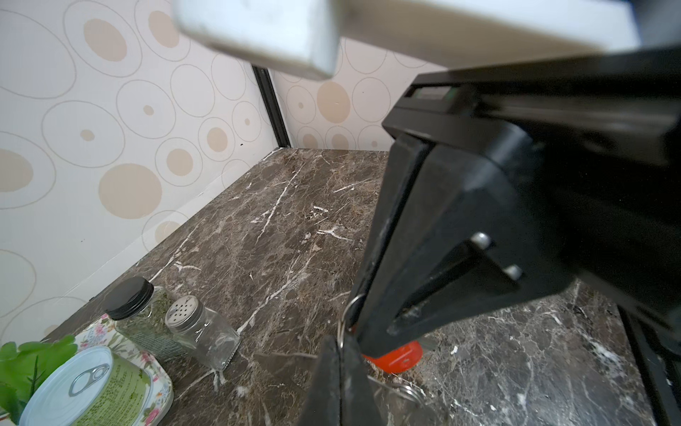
[request] To center the gripper on the can located at (95, 391), go left or right?
[reply] left
[request] Would moving the gripper 0.034 m in its pointing direction leave it still before the can located at (95, 391)? Yes or no?
[reply] yes
